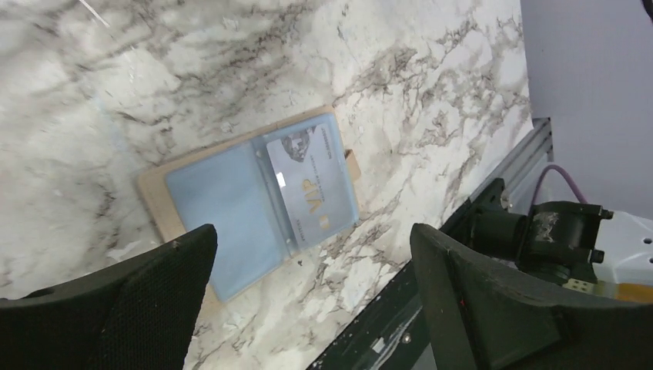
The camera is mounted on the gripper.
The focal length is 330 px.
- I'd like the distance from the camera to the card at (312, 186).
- 26.1 centimeters
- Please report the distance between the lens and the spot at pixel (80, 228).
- 17.7 centimeters
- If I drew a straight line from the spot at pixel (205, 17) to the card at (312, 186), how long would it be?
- 13.5 centimeters
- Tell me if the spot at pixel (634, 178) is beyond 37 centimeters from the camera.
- yep
